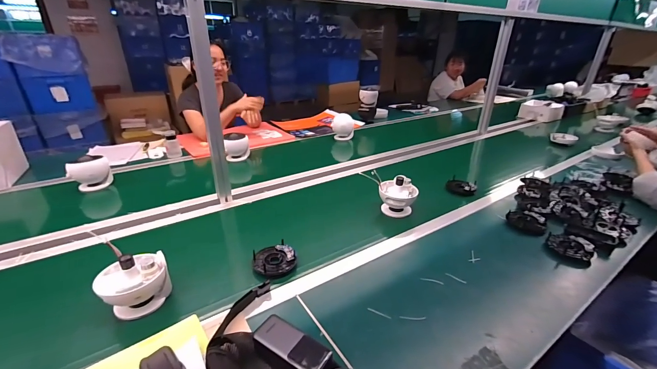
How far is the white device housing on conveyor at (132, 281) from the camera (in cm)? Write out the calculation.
Opposite edges: (92, 285), (172, 285)
True size ≈ 15.8 cm
Size in pixels = 172 - 92 = 80 px
Focal length ≈ 300 px
Depth = focal length × true size / size in pixels = 300 × 15.8 / 80 = 59.2 cm
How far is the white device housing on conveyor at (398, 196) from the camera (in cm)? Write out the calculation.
Opposite edges: (398, 174), (398, 217)
True size ≈ 13.2 cm
Size in pixels = 217 - 174 = 43 px
Depth = focal length × true size / size in pixels = 300 × 13.2 / 43 = 92.1 cm
